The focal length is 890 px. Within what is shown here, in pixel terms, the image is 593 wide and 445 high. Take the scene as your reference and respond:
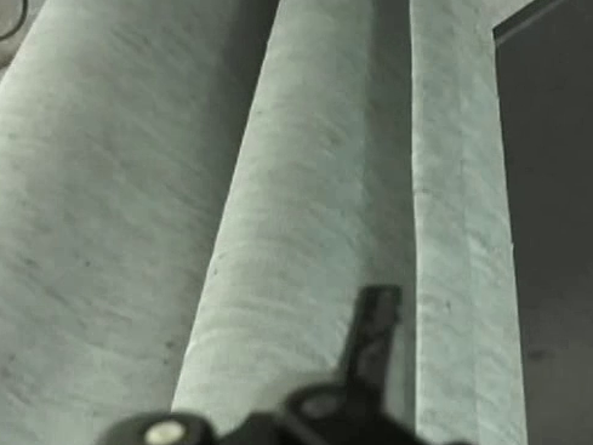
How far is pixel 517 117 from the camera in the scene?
72.46 inches

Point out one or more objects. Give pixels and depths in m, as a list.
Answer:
- curtain (51,223): 0.559 m

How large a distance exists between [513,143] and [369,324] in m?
1.813

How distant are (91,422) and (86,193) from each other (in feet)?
0.498

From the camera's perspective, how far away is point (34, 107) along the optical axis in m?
0.613

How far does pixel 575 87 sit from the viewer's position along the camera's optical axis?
5.825 feet

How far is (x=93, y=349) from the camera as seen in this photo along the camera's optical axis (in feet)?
1.754

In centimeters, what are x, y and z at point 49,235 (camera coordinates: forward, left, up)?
(55.4, 14.0, -0.7)

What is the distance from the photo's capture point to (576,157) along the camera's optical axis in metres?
1.886

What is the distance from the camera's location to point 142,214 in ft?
2.013

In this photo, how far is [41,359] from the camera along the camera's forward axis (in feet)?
1.664

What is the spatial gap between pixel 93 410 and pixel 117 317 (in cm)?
6.4

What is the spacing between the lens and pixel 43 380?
19.76 inches

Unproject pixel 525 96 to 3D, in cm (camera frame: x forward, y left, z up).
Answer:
(180.3, -47.6, 26.4)
